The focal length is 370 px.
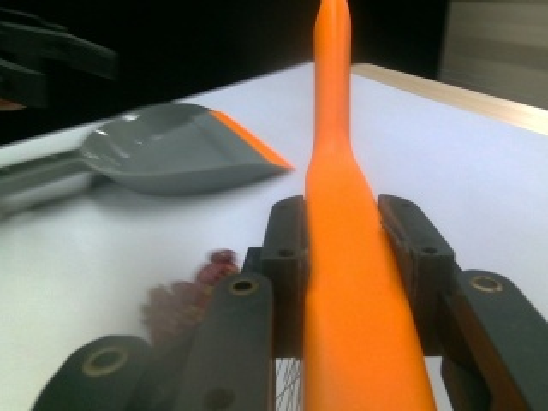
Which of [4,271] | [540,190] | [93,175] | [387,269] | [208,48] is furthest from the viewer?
[208,48]

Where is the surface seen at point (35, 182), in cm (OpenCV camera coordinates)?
(-18.6, -1.8, 30.9)

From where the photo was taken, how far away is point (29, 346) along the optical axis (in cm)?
20.5

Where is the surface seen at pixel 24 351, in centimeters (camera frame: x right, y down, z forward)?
(-12.7, 7.5, 20.3)

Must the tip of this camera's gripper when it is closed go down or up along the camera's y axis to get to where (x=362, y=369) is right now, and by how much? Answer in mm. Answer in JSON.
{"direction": "down", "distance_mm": 23}

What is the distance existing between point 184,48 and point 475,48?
1.087 m

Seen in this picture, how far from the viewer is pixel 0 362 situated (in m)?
0.201

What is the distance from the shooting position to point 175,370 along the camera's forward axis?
6.5 centimetres

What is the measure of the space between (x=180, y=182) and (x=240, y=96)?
0.242 metres

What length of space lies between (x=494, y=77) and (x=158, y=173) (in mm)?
1459

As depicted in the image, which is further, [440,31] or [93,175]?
[440,31]

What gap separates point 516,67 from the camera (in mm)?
1237

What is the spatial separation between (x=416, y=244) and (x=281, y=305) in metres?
0.032

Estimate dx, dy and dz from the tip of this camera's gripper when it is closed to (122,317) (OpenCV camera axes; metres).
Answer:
(-0.101, 0.055, 0.099)

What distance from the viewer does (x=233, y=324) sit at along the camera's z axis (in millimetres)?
62

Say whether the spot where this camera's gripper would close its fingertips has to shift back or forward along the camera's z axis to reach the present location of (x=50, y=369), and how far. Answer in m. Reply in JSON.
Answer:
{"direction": "forward", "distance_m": 0.080}

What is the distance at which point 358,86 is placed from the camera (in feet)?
1.525

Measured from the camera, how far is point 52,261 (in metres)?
0.264

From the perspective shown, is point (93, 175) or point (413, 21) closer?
point (93, 175)

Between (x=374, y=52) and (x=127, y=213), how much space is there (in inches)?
39.57

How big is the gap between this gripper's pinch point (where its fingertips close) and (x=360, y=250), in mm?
24

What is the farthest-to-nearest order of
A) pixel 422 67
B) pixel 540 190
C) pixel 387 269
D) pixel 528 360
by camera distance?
pixel 422 67
pixel 540 190
pixel 387 269
pixel 528 360

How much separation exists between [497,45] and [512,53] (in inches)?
2.62

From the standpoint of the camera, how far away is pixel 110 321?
8.25 inches

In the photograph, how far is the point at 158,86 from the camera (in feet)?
3.057

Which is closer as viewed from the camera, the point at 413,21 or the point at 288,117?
the point at 288,117

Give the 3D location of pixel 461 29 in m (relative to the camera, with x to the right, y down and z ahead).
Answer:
(0.724, -0.679, 1.367)
